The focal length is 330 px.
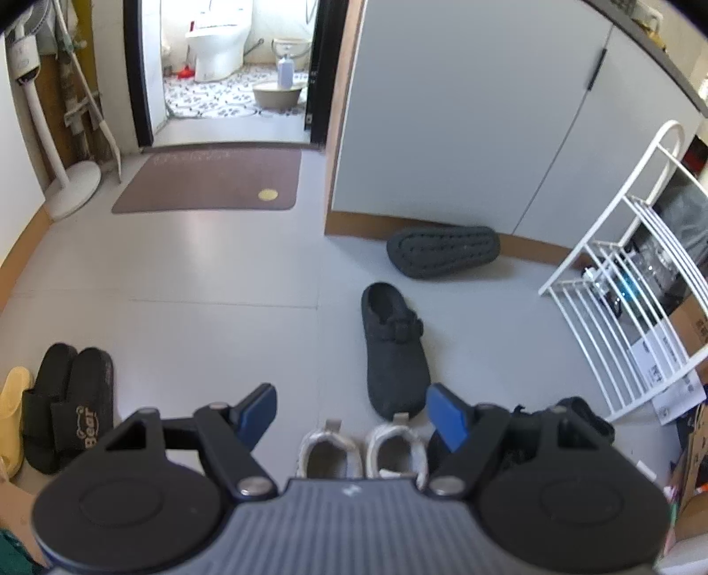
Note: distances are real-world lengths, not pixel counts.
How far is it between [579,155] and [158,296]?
102.3 cm

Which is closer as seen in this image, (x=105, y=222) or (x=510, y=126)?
(x=510, y=126)

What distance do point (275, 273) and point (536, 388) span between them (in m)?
0.645

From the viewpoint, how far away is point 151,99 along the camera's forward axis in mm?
877

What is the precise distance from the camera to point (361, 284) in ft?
2.395

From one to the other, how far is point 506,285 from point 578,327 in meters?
0.262

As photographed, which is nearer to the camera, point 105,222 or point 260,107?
point 105,222

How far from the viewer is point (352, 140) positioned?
580 millimetres

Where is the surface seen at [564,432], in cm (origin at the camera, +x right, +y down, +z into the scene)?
(6.3, 3.6, 7.8)

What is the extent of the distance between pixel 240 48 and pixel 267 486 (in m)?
2.668

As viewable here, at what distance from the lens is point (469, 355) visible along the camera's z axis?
0.664 meters

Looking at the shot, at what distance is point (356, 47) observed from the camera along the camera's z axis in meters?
0.424

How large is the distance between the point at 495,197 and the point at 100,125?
4.150ft

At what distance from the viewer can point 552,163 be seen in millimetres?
605

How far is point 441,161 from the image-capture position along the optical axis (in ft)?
2.035

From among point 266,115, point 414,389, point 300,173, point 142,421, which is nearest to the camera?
point 142,421

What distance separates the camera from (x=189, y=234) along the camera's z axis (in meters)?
0.740

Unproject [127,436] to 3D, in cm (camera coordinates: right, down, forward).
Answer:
(-6.5, 3.6, 7.3)

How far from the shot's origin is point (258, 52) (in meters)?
1.914

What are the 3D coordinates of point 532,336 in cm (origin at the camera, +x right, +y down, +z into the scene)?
(45.1, 5.9, 72.7)

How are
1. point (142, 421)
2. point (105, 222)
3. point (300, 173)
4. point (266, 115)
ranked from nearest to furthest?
point (142, 421), point (105, 222), point (300, 173), point (266, 115)

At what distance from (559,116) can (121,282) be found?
105.3 centimetres
